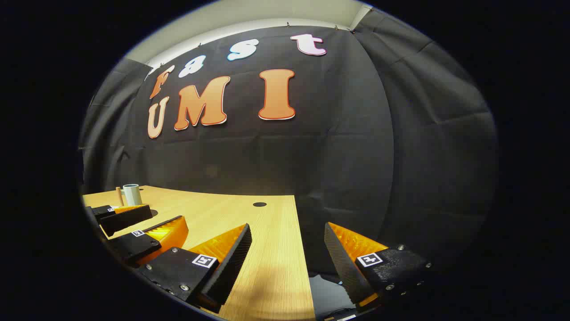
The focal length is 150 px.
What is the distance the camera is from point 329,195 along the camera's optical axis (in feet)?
2.053

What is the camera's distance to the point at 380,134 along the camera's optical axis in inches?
21.71

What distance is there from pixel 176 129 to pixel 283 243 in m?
0.843

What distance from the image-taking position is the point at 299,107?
58.6cm

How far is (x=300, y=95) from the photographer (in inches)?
22.69

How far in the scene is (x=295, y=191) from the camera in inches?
25.58

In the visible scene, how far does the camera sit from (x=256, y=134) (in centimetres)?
61.3

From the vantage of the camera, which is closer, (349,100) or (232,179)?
(349,100)

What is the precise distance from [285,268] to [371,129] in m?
0.663

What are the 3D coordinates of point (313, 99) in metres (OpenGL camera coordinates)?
(0.122, 0.331, -0.578)

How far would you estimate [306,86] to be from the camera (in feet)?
1.865

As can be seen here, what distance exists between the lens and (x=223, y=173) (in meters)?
0.654

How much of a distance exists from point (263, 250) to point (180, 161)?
72.5 centimetres

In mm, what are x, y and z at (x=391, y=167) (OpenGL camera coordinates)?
(514, -17, -563)

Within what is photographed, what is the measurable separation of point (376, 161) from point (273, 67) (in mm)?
716

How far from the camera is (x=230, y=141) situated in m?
0.624

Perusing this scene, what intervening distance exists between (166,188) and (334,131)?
105.0cm

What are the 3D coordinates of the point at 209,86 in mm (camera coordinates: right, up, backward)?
(-412, 473, -577)

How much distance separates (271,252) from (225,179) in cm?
52.4
